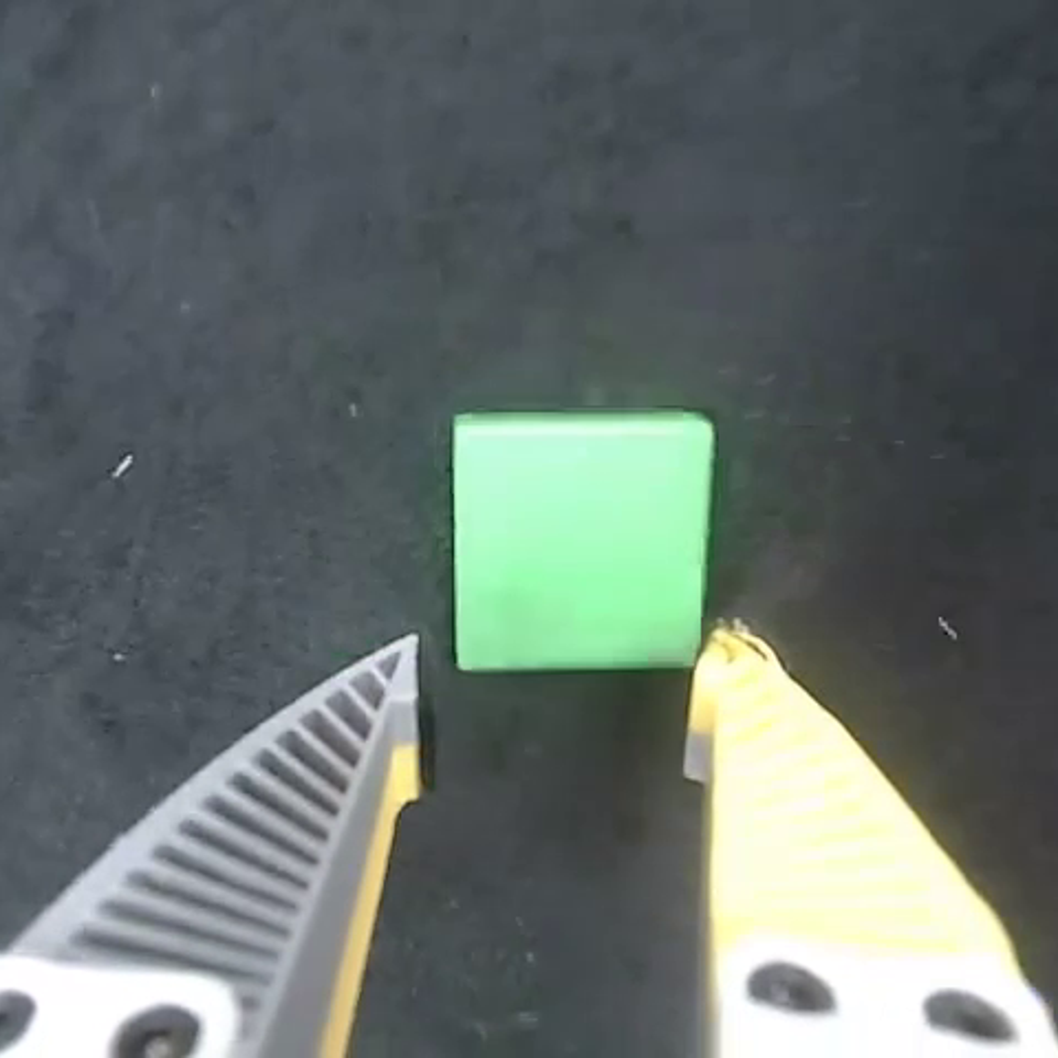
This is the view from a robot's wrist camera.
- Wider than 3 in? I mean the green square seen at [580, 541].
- No
